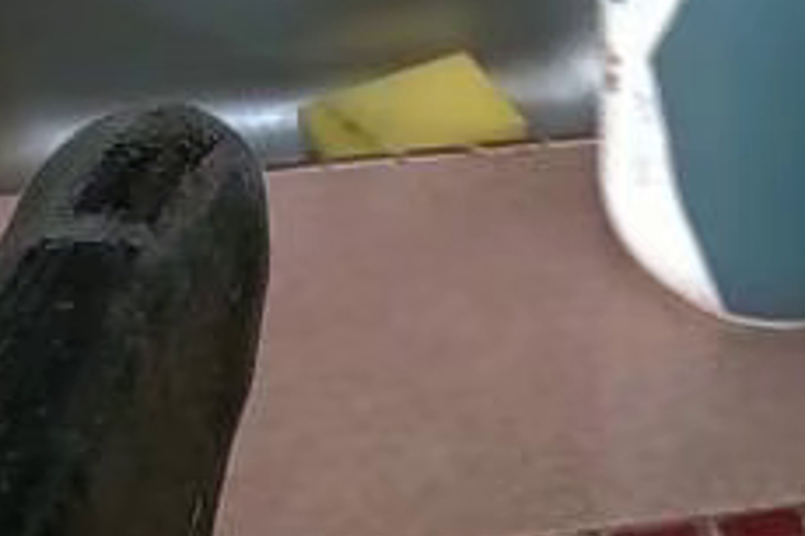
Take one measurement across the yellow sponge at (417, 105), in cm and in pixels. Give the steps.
Physical span ≈ 10.2 cm
Opposite edges: (301, 117), (510, 97)
Apparent span = √((510 - 301)² + (117 - 97)²) = 210 px
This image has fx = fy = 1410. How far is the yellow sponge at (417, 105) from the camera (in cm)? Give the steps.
Distance from the camera = focal length · physical span / apparent span = 1410 · 10.2 / 210 = 68.5 cm
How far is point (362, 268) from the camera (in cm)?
33.5
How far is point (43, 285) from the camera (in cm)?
7.5
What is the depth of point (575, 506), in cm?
26.2
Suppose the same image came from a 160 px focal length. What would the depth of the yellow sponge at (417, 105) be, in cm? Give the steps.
Distance from the camera = focal length · physical span / apparent span = 160 · 10.2 / 210 = 7.8 cm
